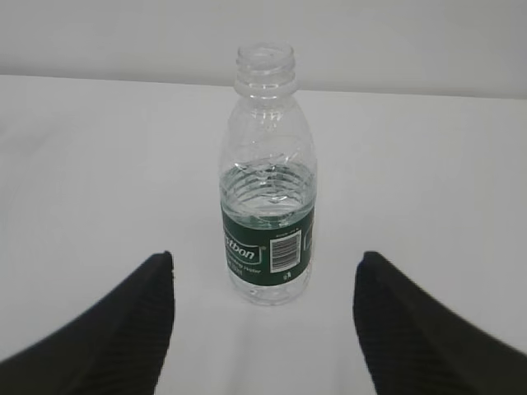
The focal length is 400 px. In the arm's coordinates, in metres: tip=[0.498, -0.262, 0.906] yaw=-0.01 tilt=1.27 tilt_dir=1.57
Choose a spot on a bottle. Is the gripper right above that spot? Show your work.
Bottle: at (268, 178)
Spot straight below the gripper: below the picture
Error right in the picture ≈ 0.004 m
Error up in the picture ≈ 0.100 m
Picture right, in the arm's axes = (cos(yaw), sin(yaw)) = (cos(-0.01), sin(-0.01)) = (1.000, -0.010)
Picture up, in the arm's axes = (-sin(yaw), cos(yaw)) = (0.010, 1.000)
Move = error right × picture right + error up × picture up = 0.004 × (1.000, -0.010) + 0.100 × (0.010, 1.000) = (0.005, 0.100) m
Goal = tip + move = (0.498, -0.262) + (0.005, 0.100) = (0.503, -0.162) m
Distance to move = √(0.005² + 0.100²) = 0.100 m
Lined up (within 0.02 m)? 0.100 ≥ 0.02, so no
